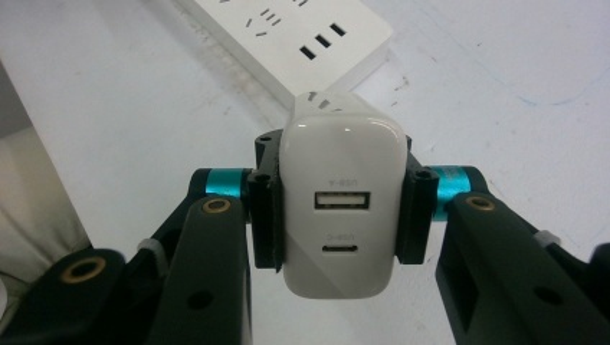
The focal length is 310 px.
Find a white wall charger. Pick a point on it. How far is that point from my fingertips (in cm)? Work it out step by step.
Where the fingertips would meet: pixel (329, 190), depth: about 11.2 cm
White wall charger: pixel (344, 151), depth: about 8.0 cm
Ahead = object depth - fingertip depth = 8.0 - 11.2 = -3.2 cm
Right of the fingertips: about 0.1 cm
Down from the fingertips: about -1.2 cm
Distance = sqrt(ahead^2 + right^2 + down^2) = sqrt((-3.2)^2 + 0.1^2 + (-1.2)^2) = 3.4 cm
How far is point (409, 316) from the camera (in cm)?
18.4
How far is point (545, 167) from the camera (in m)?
0.211
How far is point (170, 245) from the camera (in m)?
0.076
